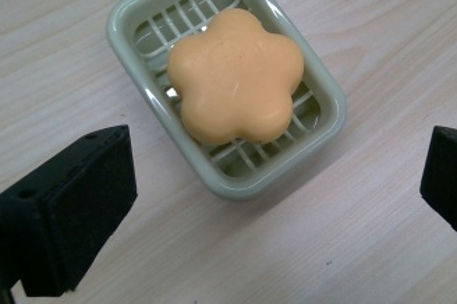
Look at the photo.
* **the orange flower-shaped soap physical width (inches):** 2.4
* **the pale green soap dish or the orange flower-shaped soap farther away:** pale green soap dish
* **distance between the orange flower-shaped soap at (234, 76) and the pale green soap dish at (326, 102) (inches):** 2.0
